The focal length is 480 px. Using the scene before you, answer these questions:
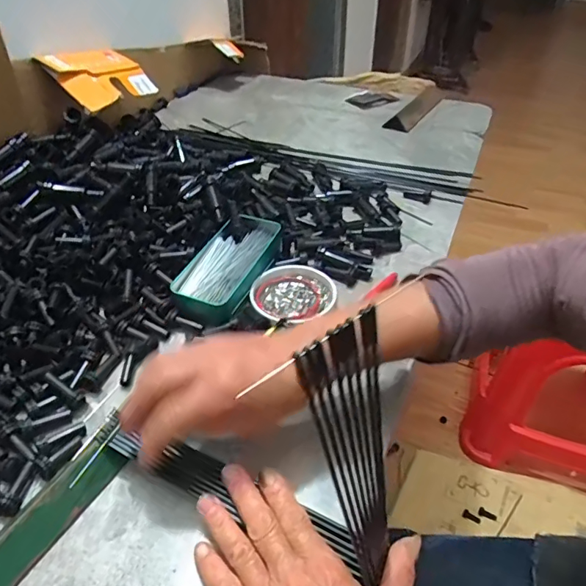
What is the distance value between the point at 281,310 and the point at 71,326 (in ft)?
0.678

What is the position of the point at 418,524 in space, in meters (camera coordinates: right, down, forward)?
(0.299, 0.554, 1.155)

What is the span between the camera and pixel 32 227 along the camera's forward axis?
1.854 feet

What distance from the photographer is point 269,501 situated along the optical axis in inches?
13.27

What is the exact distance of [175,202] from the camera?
0.619 meters

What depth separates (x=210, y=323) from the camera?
0.485 metres

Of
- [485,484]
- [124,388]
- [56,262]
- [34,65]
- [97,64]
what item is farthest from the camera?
[485,484]

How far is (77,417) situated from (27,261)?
20.9 centimetres

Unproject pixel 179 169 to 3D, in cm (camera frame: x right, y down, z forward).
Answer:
(-15.7, -17.1, 67.1)

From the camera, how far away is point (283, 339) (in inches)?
14.39

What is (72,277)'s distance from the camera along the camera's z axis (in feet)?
1.687

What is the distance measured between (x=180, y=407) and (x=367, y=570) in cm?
15.7

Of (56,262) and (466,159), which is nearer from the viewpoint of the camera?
(56,262)

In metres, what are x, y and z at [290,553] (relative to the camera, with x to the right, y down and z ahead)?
(-0.002, 0.163, 0.302)

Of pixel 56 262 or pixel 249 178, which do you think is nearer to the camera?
pixel 56 262

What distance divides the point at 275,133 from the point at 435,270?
1.993ft

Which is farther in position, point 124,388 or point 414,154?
point 414,154

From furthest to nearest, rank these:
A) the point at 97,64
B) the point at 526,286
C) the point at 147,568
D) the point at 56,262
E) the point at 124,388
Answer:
the point at 97,64 → the point at 56,262 → the point at 124,388 → the point at 526,286 → the point at 147,568

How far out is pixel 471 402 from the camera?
130.5 centimetres

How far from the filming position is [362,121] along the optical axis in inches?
38.15

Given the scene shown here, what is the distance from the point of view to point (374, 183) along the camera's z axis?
0.719 meters

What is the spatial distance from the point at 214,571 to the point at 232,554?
0.014 meters

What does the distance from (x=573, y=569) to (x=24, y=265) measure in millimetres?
656
